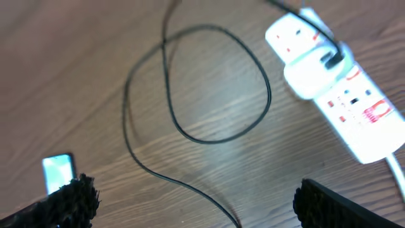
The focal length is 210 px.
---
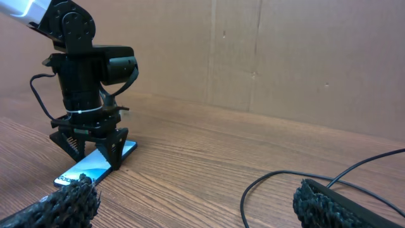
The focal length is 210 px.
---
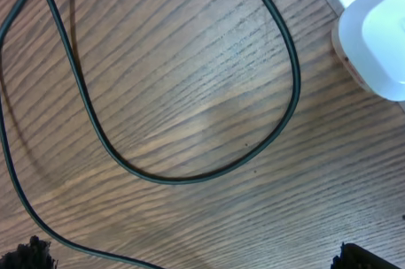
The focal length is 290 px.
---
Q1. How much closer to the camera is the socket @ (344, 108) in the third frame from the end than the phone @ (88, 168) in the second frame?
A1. 13.8 cm

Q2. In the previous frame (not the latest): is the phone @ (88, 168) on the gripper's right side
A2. no

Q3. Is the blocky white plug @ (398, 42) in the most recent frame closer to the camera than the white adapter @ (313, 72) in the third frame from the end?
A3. yes

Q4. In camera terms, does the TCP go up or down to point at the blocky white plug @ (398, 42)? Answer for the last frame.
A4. up

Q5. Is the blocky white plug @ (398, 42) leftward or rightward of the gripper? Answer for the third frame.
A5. right

